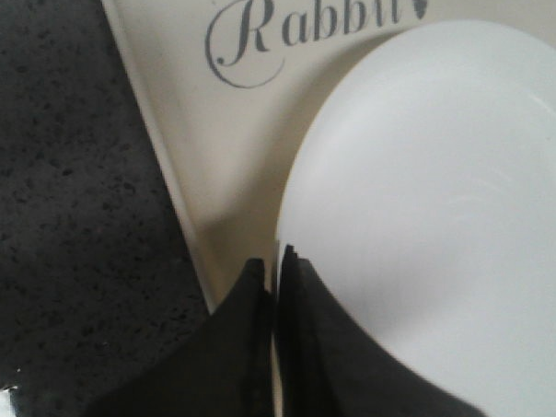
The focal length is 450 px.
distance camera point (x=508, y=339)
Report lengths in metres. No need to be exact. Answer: Its depth is about 0.18 m.
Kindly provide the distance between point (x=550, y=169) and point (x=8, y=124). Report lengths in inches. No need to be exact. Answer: Roughly 8 in in a straight line.
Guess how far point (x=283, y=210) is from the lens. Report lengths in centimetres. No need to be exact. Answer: About 15 cm.
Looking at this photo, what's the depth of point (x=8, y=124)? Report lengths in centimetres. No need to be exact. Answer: 14 cm or so.
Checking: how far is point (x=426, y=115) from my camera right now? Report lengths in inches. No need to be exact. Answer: The depth is 7 in.
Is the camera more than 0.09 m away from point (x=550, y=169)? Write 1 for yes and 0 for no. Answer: 1
